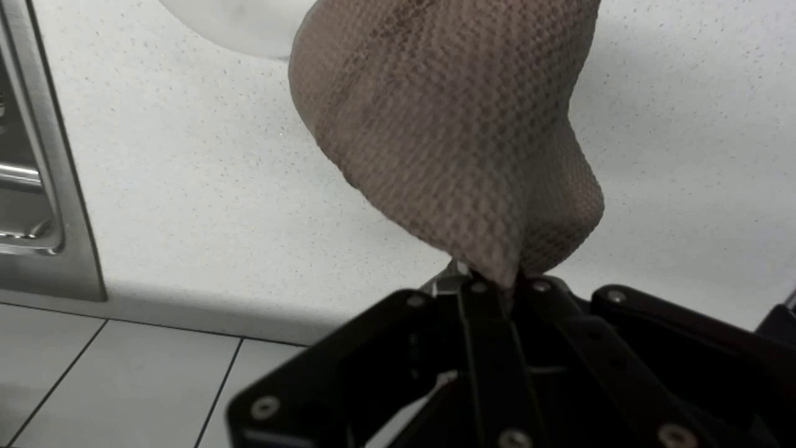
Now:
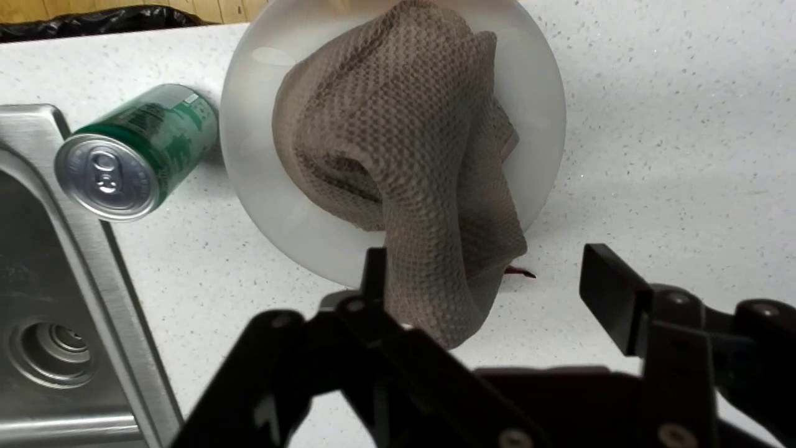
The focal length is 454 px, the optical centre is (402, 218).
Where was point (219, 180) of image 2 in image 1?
out of view
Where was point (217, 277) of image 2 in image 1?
[114, 31]
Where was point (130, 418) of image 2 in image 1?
[37, 173]
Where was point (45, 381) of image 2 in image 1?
out of view
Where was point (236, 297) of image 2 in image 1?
[129, 55]
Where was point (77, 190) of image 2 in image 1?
out of view
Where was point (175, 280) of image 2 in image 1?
[76, 24]
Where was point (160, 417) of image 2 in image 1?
[53, 154]
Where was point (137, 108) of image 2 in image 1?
out of view
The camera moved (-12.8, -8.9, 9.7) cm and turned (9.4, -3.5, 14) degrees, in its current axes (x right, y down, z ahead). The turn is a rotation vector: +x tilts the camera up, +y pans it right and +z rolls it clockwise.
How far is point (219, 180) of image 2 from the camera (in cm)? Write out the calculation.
Same point in image 1: out of view, so can't triangulate
Estimated depth ≈ 36.1 cm
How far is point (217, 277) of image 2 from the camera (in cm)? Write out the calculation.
Same point in image 1: (114, 31)
Lens distortion: small
Without the rotation = (114, 31) rotated by (-9.4, 3.5, -14) degrees = (137, 183)
Disparity in y = 183 - 277 = -94 px
Pixels from centre = 183 - 218 = -35 px
Depth = (focal length × move down - pixels from centre × move ahead) / disparity = (454 × (-8.9) - (-35) × 9.7) / (-94) = (-4040.6 - (-339.5)) / (-94) = -3701.1 / (-94) = 39.4 cm
